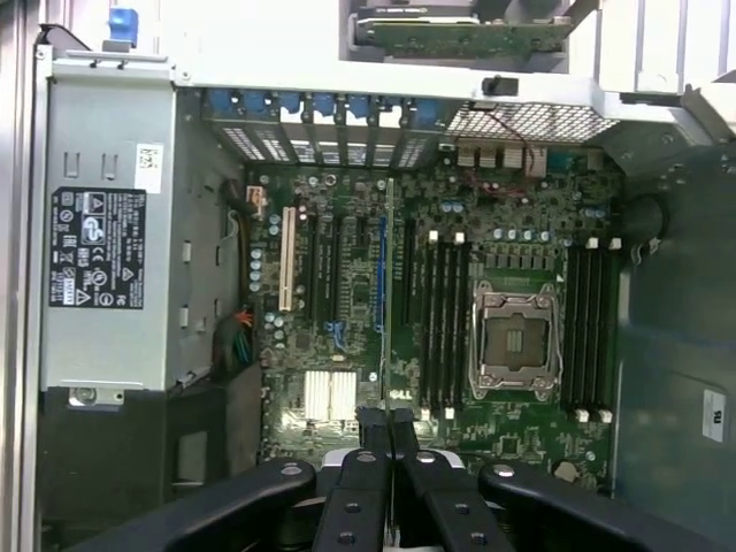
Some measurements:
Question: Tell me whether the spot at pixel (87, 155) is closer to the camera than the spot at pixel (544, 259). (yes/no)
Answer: Yes

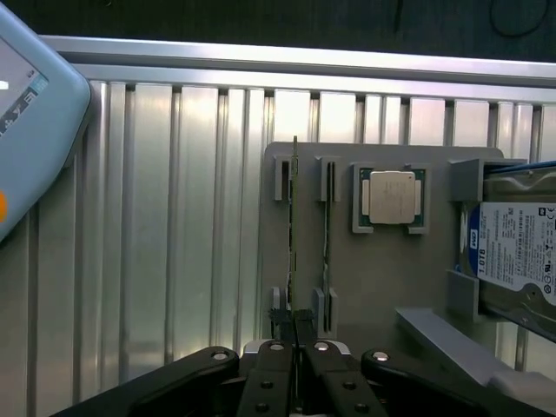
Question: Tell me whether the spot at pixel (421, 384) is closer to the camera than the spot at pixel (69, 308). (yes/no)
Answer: Yes

